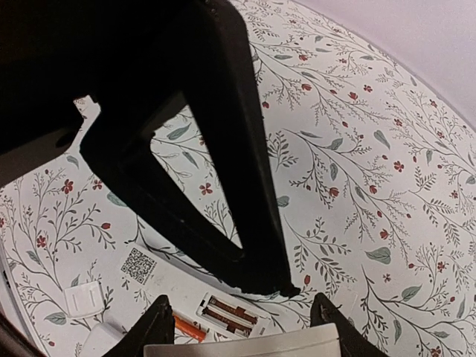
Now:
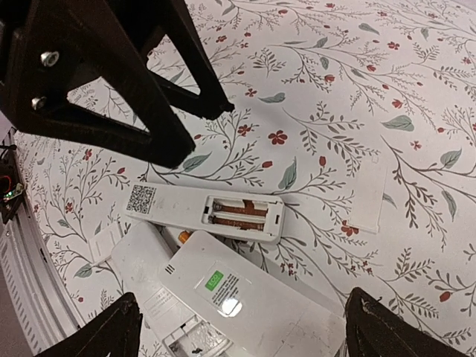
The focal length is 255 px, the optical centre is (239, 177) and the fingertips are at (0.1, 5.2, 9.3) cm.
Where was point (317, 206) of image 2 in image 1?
[293, 319]
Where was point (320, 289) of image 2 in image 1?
out of view
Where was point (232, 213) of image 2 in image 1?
[223, 310]
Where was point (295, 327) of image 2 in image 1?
out of view
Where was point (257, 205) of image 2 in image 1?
[247, 312]
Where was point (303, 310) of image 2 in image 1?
out of view
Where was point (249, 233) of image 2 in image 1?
[237, 336]
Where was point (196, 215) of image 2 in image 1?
[193, 305]
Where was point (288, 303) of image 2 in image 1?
out of view
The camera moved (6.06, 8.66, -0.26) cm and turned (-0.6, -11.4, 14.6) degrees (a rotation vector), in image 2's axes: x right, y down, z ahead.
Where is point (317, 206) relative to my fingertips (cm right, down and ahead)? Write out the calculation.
Match in image 1: (293, 319)
Lens distortion: too large to triangulate
Estimated depth ~ 19.9 cm
Right of the camera ~ 6.3 cm
Down from the camera ~ 2.4 cm
Offset = (right, down, depth) - fingertips = (6.3, 2.4, 19.9) - (0.1, 5.2, 9.3) = (6.2, -2.8, 10.6) cm
Between the fingers? no
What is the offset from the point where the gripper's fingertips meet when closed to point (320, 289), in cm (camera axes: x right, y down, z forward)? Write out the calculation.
Match in image 1: out of view, so can't triangulate
Estimated depth ~ 17.2 cm
Right of the camera ~ 6.1 cm
Down from the camera ~ 8.4 cm
Offset = (right, down, depth) - fingertips = (6.1, 8.4, 17.2) - (0.1, 5.2, 9.3) = (6.0, 3.2, 7.9) cm
Between the fingers? no
